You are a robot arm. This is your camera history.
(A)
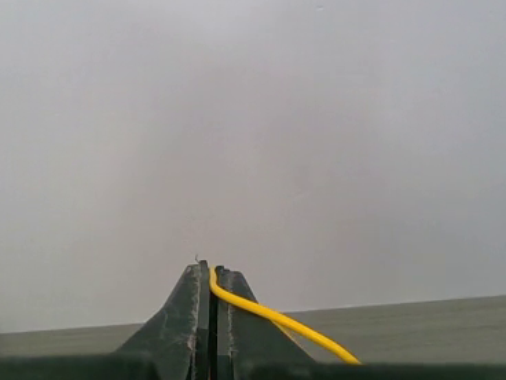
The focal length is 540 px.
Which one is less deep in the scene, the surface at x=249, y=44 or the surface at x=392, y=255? The surface at x=249, y=44.
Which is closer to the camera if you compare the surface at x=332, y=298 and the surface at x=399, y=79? The surface at x=399, y=79.
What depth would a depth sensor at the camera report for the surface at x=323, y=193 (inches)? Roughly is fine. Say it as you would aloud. Twenty-one inches.
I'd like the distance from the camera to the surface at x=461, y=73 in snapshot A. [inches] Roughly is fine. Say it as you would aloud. Seventeen inches.
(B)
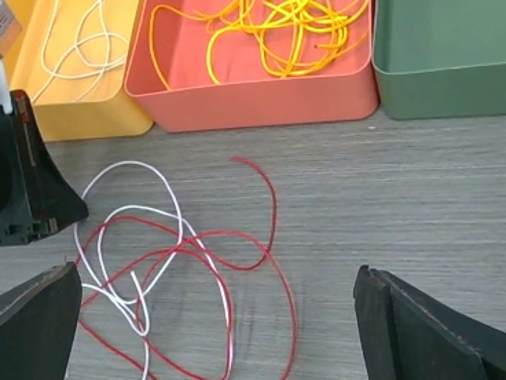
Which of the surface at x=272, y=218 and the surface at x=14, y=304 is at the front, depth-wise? The surface at x=14, y=304.
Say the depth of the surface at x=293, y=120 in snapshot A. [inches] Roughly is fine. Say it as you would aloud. Nineteen inches.
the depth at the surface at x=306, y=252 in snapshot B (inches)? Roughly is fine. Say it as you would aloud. Fifteen inches.
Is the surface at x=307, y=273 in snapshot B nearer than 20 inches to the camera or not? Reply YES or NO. YES.
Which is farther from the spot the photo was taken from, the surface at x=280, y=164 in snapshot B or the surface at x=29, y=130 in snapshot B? The surface at x=280, y=164 in snapshot B.
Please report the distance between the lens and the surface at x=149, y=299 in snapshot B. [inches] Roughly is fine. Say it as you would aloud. Sixteen inches.
